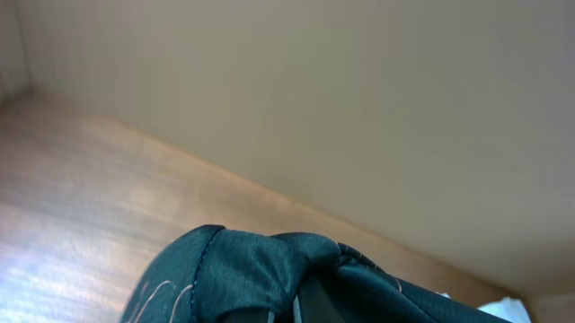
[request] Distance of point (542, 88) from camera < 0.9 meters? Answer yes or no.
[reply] Yes.
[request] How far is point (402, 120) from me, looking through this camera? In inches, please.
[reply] 22 inches.
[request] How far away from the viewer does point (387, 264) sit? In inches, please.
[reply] 31 inches.
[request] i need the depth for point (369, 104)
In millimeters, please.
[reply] 543 millimeters.
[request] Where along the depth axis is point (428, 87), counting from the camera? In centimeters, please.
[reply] 50 centimeters.
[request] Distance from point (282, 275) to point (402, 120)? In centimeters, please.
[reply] 54 centimeters.
